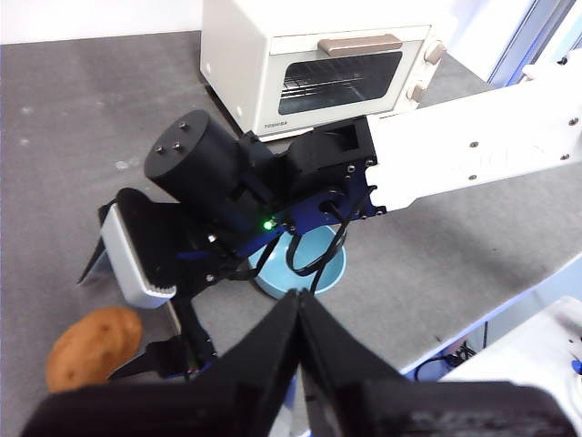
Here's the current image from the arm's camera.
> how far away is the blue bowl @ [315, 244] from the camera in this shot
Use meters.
About 0.532 m
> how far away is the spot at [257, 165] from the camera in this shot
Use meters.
About 0.301 m
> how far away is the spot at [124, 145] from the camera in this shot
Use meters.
About 0.621 m
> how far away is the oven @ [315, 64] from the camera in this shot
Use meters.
About 0.588 m
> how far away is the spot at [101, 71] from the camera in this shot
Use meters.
About 0.725 m
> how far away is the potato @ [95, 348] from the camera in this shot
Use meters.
About 0.370 m
